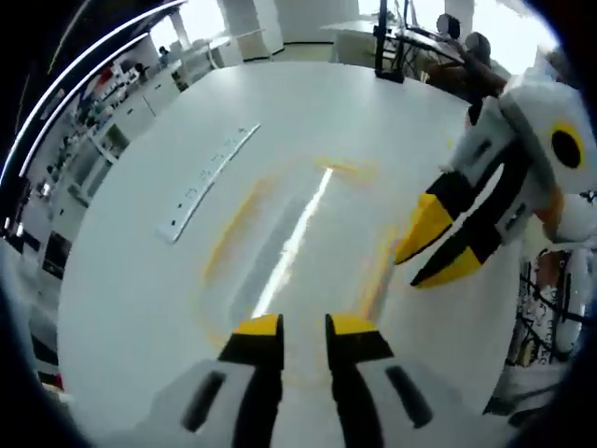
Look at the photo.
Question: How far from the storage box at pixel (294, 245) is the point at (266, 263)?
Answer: 4.2 centimeters

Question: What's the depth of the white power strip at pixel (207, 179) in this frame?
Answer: 31.8 centimeters

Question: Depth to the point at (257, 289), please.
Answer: 22.3 centimeters

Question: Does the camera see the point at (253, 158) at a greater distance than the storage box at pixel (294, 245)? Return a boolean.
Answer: True

